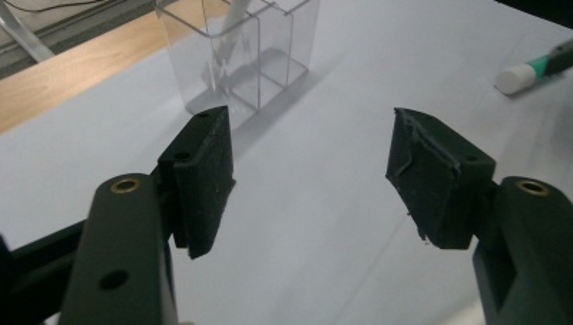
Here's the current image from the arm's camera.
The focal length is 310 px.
1. Which object lies further away from the lens, the spot at pixel (189, 181) or the box at pixel (238, 53)?
The box at pixel (238, 53)
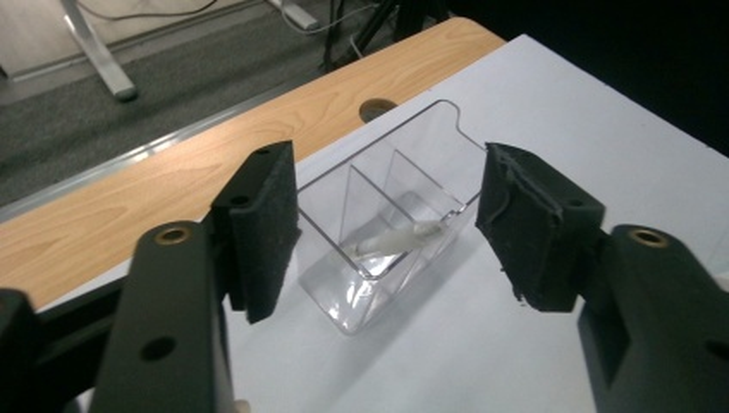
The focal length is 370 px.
2. Which object lies further away from the lens, the spot at pixel (284, 38) or the short white stick at pixel (399, 238)?
The spot at pixel (284, 38)
